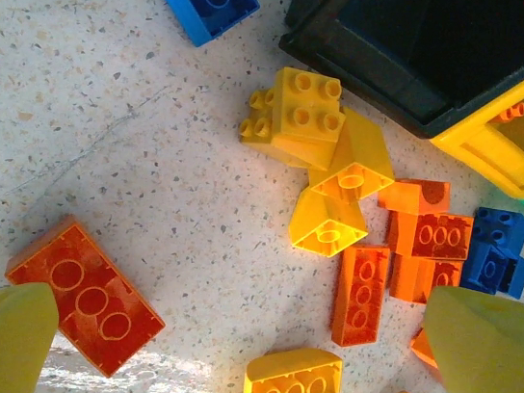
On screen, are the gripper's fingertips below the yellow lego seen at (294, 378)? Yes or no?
No.

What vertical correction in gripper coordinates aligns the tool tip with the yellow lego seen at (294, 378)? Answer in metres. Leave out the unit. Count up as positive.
-0.131

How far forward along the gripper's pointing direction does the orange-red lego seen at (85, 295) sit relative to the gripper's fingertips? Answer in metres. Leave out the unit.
0.045

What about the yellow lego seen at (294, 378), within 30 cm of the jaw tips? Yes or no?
Yes.

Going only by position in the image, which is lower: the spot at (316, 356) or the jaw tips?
The spot at (316, 356).

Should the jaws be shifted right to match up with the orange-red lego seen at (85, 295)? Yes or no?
No.

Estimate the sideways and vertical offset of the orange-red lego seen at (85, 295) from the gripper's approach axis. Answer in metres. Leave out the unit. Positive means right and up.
[-0.064, -0.045]

